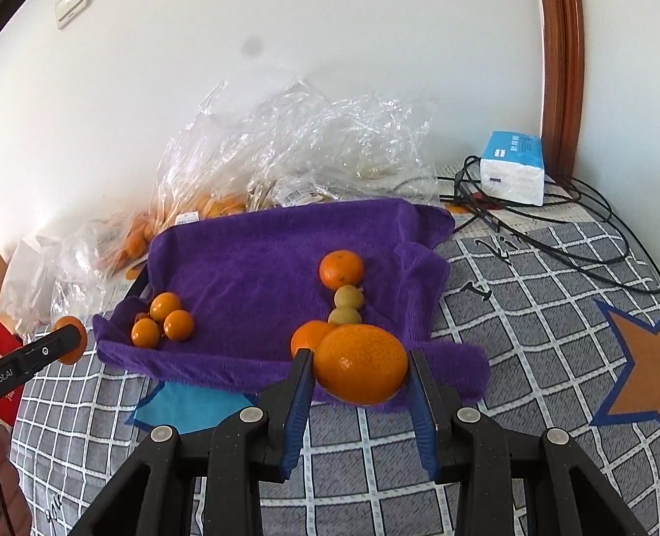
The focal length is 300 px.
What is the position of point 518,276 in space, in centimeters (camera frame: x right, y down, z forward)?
(18.2, 0.7, 25.2)

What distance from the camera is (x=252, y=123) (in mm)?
399

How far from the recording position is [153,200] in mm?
437

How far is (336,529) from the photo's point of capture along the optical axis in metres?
0.139

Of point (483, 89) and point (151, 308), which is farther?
point (483, 89)

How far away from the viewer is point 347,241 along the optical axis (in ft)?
1.104

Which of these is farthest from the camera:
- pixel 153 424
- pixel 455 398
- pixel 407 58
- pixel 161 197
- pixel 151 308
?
pixel 161 197

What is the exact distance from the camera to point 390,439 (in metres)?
0.180

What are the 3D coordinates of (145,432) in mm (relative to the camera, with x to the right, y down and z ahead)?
(-175, 147, 211)

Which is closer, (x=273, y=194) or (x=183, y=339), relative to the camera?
(x=183, y=339)

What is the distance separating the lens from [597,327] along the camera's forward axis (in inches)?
7.28

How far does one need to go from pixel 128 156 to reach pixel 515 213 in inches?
24.83

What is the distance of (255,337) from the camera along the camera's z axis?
0.873 feet

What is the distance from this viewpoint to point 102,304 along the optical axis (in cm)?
35.5

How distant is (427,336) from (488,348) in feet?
0.168

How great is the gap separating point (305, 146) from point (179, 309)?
0.266 metres

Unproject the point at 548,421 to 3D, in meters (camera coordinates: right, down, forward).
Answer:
(0.142, 0.102, 0.143)

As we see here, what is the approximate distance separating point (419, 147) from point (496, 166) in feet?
0.357

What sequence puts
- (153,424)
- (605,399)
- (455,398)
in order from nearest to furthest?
(455,398) → (605,399) → (153,424)

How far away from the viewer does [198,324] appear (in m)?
0.292

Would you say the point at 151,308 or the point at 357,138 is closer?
the point at 151,308

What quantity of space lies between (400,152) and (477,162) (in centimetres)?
15.7

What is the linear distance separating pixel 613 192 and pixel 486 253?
310 millimetres
